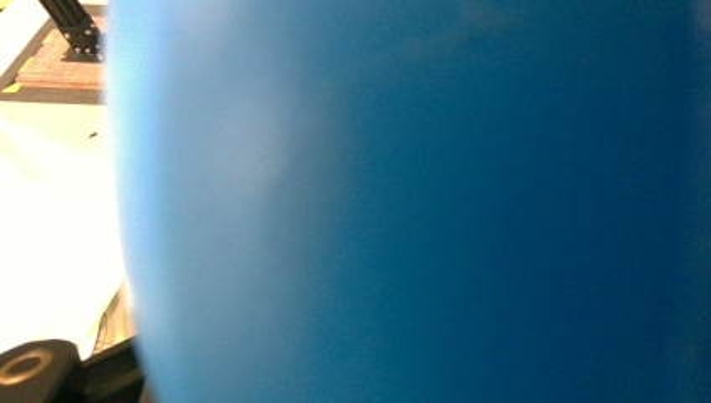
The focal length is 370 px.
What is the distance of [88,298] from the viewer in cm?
29.7

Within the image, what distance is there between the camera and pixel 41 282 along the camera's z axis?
0.902 feet

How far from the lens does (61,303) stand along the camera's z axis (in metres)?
0.281

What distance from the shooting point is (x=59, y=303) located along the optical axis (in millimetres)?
280

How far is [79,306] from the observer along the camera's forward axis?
0.955 feet

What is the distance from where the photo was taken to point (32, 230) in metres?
0.292

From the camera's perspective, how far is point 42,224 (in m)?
0.299
